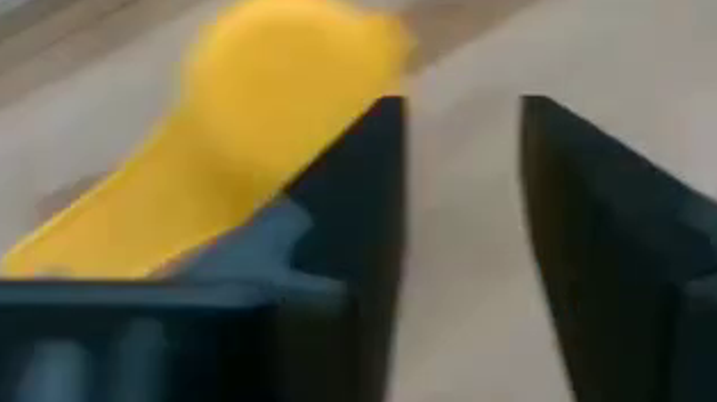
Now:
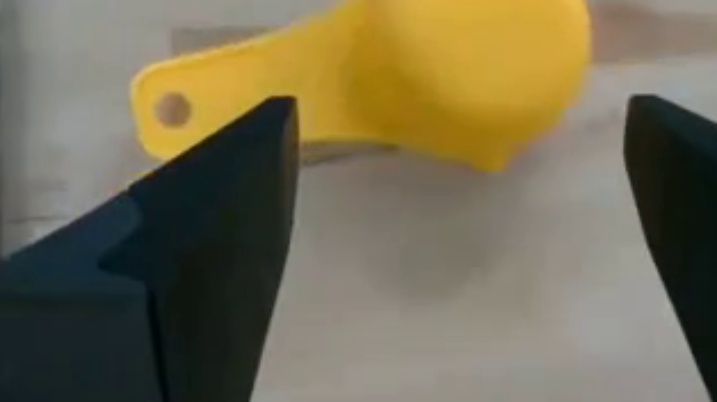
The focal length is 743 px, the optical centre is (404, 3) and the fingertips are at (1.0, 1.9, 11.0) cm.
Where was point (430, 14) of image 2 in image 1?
[226, 104]
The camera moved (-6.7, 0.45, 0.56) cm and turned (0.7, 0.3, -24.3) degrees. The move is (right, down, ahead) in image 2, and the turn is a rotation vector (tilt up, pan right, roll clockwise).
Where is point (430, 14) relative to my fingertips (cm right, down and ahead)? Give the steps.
In image 1: (226, 104)
Lens distortion: small
Corrected for the turn = (226, 104) rotated by (-0.7, -0.3, 24.3) degrees = (194, 30)
Shift in x = 194 - 430 = -236 px
Pixels from centre = 194 - 404 = -210 px
Depth = (focal length * move right - pixels from centre * move ahead) / shift = (743 * (-6.7) - (-210) * 0.56) / (-236) = (-4978.1 - (-117.6)) / (-236) = -4860.5 / (-236) = 20.6 cm
Right of the camera = (x - centre x) * depth / focal length = (430 - 404) * 20.6 / 743 = 0.7 cm
Down from the camera = (y - centre y) * depth / focal length = (14 - 3) * 20.6 / 743 = 0.3 cm
Offset = (right, down, depth) - fingertips = (0.7, 0.3, 20.6) - (1.0, 1.9, 11.0) = (-0.3, -1.6, 9.6) cm
Would closing now pinch that exact spot? no
